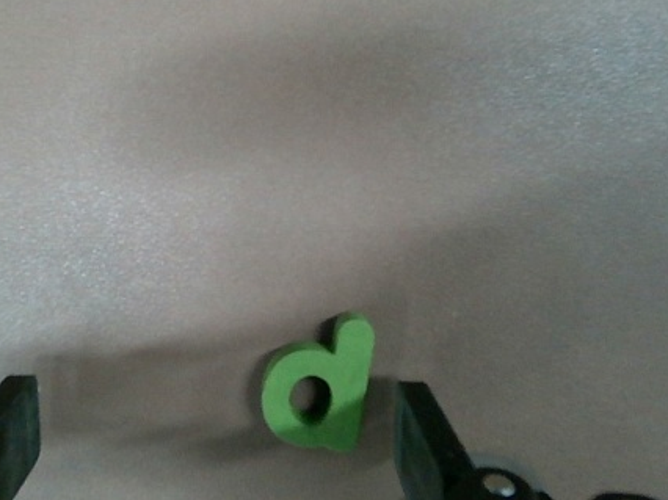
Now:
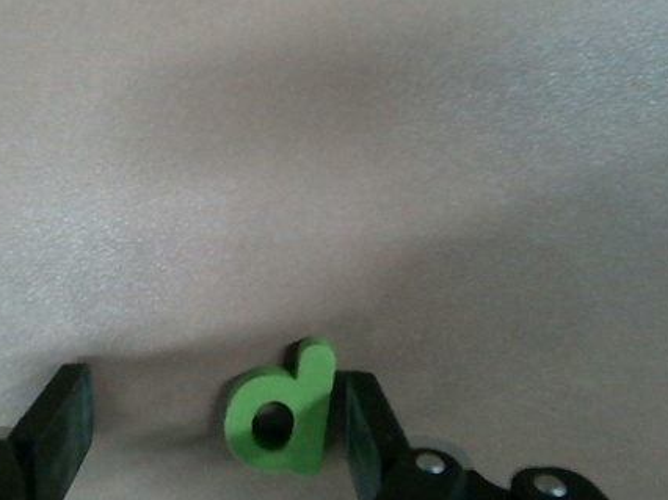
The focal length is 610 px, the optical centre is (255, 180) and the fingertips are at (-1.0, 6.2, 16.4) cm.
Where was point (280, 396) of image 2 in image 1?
[317, 370]
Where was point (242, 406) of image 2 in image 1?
[279, 381]
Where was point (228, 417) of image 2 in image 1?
[264, 391]
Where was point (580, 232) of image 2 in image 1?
[620, 210]
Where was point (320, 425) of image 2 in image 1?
[358, 399]
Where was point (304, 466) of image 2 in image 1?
[341, 441]
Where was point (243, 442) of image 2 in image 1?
[279, 416]
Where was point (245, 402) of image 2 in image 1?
[282, 376]
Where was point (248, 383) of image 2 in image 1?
[285, 358]
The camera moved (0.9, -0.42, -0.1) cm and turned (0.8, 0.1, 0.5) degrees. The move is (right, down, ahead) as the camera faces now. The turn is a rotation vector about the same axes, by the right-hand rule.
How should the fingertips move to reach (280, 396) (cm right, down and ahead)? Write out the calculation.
In image 1: (317, 370)
Lens distortion: small
Corrected for the turn = (317, 370) rotated by (-0.8, -0.1, -0.5) degrees = (318, 379)
Disparity in x = 318 - 280 = 38 px
Pixels from centre = 318 - 255 = 63 px
Depth = (focal length × move right - pixels from centre × move ahead) / disparity = (610 × 0.9 - 63 × (-0.1)) / 38 = (549 - (-6.3)) / 38 = 555.3 / 38 = 14.6 cm
Right of the camera = (x - centre x) × depth / focal length = (280 - 255) × 14.6 / 610 = 0.6 cm
Down from the camera = (y - centre y) × depth / focal length = (396 - 180) × 14.6 / 610 = 5.2 cm
Offset = (right, down, depth) - fingertips = (0.6, 5.2, 14.6) - (-1.0, 6.2, 16.4) = (1.6, -1.0, -1.8) cm
Between the fingers? maybe
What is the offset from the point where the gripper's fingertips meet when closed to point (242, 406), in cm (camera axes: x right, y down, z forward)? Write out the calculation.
In image 1: (279, 381)
Lens distortion: small
Corrected for the turn = (279, 381) rotated by (-0.8, -0.1, -0.5) degrees = (280, 390)
Disparity in x = 280 - 242 = 38 px
Pixels from centre = 280 - 255 = 25 px
Depth = (focal length × move right - pixels from centre × move ahead) / disparity = (610 × 0.9 - 25 × (-0.1)) / 38 = (549 - (-2.5)) / 38 = 551.5 / 38 = 14.5 cm
Right of the camera = (x - centre x) × depth / focal length = (242 - 255) × 14.5 / 610 = -0.3 cm
Down from the camera = (y - centre y) × depth / focal length = (406 - 180) × 14.5 / 610 = 5.4 cm
Offset = (right, down, depth) - fingertips = (-0.3, 5.4, 14.5) - (-1.0, 6.2, 16.4) = (0.7, -0.8, -1.9) cm
Between the fingers? yes
